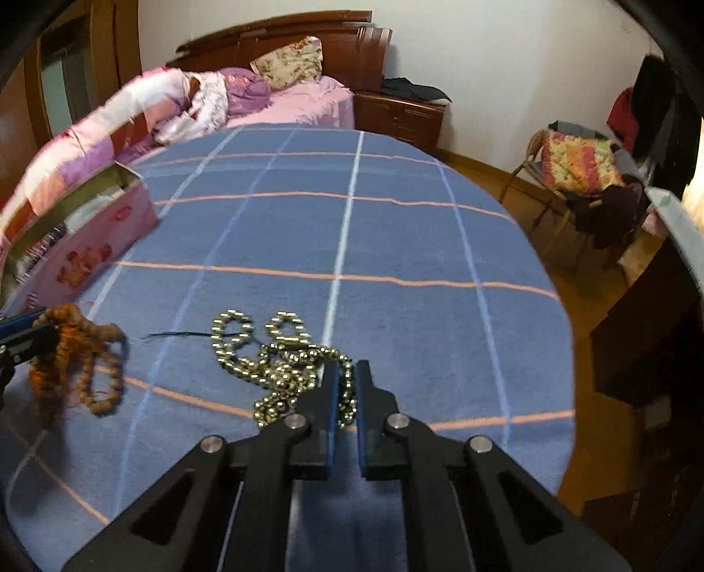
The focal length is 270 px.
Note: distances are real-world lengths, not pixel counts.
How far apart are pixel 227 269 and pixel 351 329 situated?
9.5cm

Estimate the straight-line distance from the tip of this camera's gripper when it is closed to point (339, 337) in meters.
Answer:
0.022

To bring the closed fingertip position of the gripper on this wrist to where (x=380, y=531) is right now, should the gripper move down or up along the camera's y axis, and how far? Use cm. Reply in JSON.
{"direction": "down", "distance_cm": 5.9}

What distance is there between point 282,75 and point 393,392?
68.73 inches

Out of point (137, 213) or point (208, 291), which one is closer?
point (208, 291)

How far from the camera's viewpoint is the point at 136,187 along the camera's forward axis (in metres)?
0.169

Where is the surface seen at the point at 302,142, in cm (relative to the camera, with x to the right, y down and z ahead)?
(-5.2, -20.0, 29.6)

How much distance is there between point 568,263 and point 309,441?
1.682 metres

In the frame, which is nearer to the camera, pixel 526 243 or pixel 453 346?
pixel 453 346

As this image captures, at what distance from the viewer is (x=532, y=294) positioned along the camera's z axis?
159 mm

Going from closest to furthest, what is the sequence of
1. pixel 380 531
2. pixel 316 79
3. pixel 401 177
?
1. pixel 380 531
2. pixel 401 177
3. pixel 316 79

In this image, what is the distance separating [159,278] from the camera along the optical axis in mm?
166

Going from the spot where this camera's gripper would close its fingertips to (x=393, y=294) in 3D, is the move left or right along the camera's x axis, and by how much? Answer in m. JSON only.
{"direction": "right", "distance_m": 0.029}

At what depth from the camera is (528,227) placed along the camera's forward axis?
49.63 inches

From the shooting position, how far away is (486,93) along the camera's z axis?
3.978ft

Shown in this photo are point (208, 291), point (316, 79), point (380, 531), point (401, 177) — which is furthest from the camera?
point (316, 79)

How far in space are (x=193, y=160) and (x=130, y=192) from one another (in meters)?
0.141

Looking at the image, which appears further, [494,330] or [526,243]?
[526,243]

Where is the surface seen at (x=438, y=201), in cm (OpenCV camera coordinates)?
(8.5, -9.0, 22.1)

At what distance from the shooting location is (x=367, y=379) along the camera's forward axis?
4.04 inches

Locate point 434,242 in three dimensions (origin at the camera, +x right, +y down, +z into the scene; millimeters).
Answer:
(68, -43, 188)

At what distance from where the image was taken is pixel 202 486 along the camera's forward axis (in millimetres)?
49

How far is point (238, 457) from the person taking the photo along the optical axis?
6.7cm

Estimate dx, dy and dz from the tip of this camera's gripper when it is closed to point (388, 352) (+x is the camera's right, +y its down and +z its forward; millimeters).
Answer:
(22, -10, 7)

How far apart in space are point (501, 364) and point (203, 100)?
1233 millimetres

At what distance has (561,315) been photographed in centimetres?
14.9

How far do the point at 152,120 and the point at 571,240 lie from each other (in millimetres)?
2311
